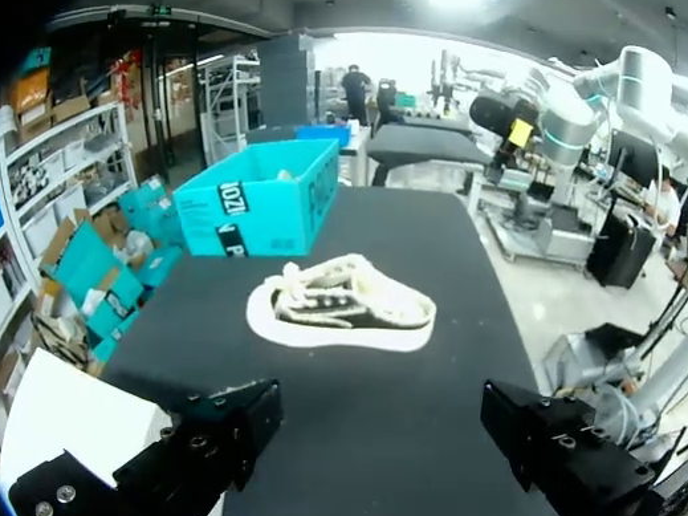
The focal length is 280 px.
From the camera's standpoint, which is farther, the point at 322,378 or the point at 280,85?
the point at 280,85

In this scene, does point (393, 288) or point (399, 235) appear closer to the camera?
point (393, 288)

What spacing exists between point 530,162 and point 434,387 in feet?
13.267

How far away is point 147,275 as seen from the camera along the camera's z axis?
1457 millimetres

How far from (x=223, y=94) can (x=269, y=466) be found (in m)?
4.311

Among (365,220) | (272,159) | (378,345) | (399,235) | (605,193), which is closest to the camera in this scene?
(378,345)

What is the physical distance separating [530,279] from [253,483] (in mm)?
1907

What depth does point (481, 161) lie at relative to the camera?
49.90 inches

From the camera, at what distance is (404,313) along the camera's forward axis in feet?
1.223

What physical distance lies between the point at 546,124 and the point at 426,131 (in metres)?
1.766

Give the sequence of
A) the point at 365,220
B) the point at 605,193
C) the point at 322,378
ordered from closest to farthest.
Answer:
1. the point at 322,378
2. the point at 365,220
3. the point at 605,193

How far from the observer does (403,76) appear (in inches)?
160.26

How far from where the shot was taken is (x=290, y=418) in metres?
0.281

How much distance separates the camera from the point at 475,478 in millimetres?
199

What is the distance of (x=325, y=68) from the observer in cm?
428.6

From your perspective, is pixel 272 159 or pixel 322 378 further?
pixel 272 159

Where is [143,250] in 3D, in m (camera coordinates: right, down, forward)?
(-1.489, -0.104, 1.689)

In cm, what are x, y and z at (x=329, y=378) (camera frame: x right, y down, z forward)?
(-2.1, 14.8, 32.5)

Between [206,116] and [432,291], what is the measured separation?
4095 millimetres

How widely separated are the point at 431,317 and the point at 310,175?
1.139 feet

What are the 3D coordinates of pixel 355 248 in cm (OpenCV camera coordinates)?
(2.4, -1.9, 56.6)

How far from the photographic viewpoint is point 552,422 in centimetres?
5.1

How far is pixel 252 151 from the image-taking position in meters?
0.806
